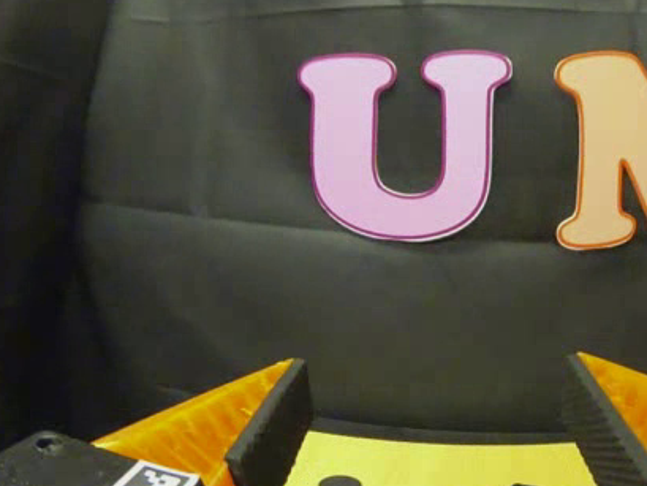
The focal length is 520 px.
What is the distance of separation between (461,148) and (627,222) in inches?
9.43

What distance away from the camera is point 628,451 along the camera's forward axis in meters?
0.087

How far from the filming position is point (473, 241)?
61.1 cm

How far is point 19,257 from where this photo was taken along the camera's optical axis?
2.345ft

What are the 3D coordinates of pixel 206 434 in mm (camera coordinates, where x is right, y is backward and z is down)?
(-31, -115, 55)

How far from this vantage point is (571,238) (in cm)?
56.7

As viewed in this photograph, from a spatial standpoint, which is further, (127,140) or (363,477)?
(127,140)

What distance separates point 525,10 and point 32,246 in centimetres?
86.3

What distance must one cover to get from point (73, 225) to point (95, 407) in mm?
391

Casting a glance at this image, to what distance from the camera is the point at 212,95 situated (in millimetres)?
739

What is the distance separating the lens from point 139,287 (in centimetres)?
79.5

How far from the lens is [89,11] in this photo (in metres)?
0.760

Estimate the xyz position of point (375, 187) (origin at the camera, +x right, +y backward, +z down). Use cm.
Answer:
(6.8, -64.9, -8.2)

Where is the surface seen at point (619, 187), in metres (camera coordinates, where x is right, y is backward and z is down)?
(0.358, -0.534, -0.063)

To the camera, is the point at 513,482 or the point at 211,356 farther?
the point at 211,356

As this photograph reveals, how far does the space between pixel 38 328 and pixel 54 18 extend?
1.904 feet

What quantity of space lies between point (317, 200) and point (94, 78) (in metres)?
0.520

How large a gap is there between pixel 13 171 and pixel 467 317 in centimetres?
70.7

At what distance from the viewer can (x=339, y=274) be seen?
0.670m

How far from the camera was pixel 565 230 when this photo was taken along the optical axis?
56.8 centimetres
